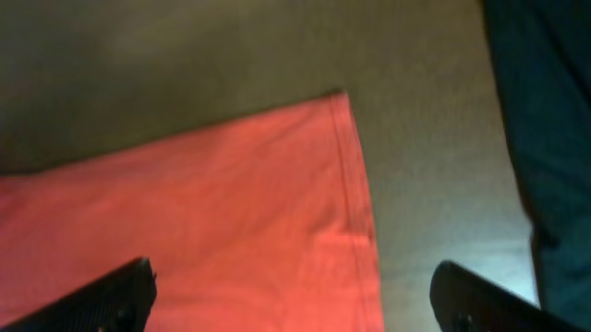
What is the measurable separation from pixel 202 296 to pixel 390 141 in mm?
216

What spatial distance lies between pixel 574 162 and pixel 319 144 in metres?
0.197

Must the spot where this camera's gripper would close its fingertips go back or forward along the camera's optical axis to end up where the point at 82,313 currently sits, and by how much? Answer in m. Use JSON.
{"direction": "back", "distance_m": 0.031}

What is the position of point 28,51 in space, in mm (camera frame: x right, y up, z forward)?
(-260, 112, 292)

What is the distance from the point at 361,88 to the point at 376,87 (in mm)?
12

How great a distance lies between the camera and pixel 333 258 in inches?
10.14

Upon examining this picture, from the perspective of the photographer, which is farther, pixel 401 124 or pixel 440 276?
pixel 401 124

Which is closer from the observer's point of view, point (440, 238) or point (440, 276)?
point (440, 276)

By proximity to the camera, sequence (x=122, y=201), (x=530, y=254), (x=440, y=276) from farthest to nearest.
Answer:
(x=122, y=201), (x=530, y=254), (x=440, y=276)

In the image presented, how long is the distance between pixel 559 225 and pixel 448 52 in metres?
0.163

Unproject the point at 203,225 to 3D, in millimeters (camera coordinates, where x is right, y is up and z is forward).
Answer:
(-81, -55, 271)

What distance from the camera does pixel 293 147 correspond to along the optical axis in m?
0.261

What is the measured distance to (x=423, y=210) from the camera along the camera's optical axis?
24.9 centimetres

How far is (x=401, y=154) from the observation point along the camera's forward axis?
0.822ft

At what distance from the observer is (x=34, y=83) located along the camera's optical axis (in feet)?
0.955

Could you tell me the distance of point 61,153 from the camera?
28.8 cm

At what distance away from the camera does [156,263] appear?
0.277 meters

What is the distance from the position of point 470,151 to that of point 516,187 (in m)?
0.046

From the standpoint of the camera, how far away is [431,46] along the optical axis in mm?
247

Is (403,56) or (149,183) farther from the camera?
(149,183)

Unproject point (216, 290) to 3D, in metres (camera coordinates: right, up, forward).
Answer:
(-0.069, -0.113, 0.270)

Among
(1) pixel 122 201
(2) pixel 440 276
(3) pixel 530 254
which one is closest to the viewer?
(2) pixel 440 276

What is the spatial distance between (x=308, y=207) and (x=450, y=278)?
0.177 m

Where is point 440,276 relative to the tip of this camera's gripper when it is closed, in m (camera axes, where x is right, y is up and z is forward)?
(0.045, 0.001, -0.005)

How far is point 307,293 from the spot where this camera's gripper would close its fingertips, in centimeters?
18.3

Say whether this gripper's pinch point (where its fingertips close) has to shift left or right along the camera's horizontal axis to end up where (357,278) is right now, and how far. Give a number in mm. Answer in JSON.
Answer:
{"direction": "right", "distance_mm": 56}

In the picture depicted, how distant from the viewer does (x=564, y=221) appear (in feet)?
0.758
